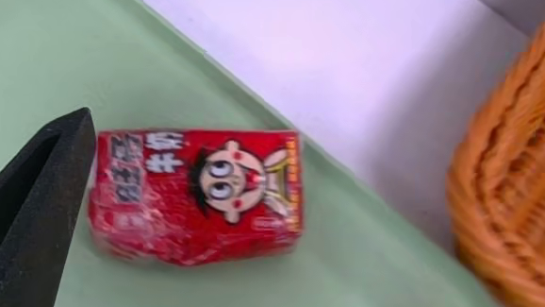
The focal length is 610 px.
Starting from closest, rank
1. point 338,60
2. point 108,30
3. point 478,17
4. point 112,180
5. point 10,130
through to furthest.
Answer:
1. point 112,180
2. point 10,130
3. point 108,30
4. point 338,60
5. point 478,17

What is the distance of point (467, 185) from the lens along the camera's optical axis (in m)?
0.218

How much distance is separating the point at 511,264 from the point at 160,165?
0.141 metres

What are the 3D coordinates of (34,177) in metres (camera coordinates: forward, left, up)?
(0.099, 0.039, -0.004)

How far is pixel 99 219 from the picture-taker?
9.63 inches

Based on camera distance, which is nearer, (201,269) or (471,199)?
(471,199)

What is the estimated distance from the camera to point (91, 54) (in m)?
0.303

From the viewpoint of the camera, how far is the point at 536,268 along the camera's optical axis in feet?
0.688

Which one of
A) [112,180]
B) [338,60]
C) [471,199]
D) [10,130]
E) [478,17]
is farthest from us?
[478,17]

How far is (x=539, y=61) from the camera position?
9.88 inches

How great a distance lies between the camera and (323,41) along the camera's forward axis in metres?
0.341

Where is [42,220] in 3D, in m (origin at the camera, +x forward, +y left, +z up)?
(0.091, 0.034, -0.010)

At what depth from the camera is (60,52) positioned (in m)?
0.300

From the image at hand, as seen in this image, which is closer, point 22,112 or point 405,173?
point 22,112

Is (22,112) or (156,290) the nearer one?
(156,290)

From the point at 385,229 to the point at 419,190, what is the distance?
33 mm

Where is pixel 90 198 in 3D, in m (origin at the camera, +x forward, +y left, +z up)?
(0.250, 0.075, -0.019)

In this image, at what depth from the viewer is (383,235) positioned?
29.5 centimetres

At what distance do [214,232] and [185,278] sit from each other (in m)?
0.030

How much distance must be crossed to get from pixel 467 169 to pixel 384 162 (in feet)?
0.317

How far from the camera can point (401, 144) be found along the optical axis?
0.323 meters

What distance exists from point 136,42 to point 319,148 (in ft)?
0.353

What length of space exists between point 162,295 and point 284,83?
12.7 cm
